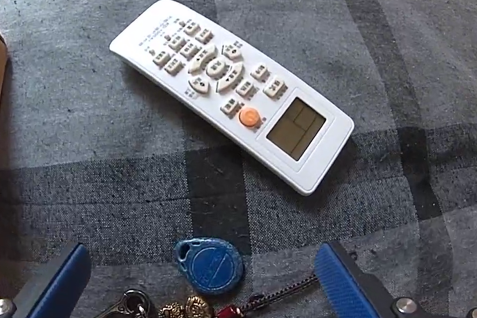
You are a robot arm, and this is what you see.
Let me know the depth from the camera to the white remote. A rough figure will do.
Roughly 5 inches.
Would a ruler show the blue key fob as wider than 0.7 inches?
yes
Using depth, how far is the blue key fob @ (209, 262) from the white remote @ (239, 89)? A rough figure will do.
About 3 inches apart.
